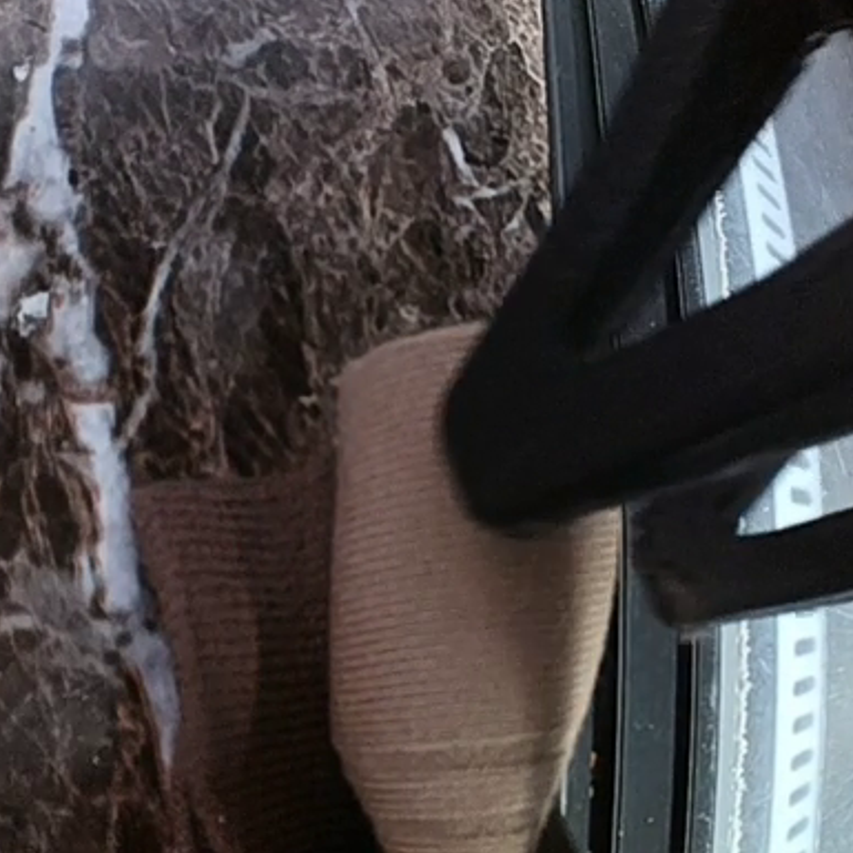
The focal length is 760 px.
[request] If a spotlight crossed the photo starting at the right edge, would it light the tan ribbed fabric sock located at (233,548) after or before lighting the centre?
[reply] after
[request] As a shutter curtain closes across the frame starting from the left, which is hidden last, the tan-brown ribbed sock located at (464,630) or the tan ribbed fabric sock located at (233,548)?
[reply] the tan-brown ribbed sock
